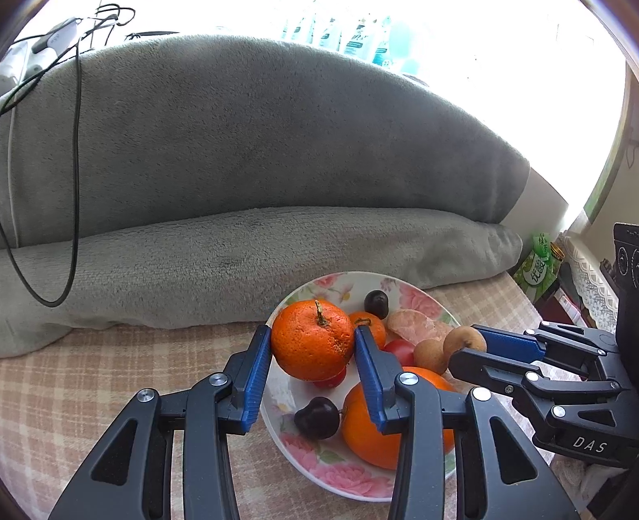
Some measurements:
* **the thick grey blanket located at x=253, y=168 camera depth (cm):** 16.0
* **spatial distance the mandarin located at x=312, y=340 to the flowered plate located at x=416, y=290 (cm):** 14.7
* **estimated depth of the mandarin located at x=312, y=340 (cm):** 10.3
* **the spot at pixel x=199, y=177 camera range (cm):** 14.8
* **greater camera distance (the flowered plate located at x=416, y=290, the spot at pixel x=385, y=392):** flowered plate located at x=416, y=290
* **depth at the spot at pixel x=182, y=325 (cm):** 16.1
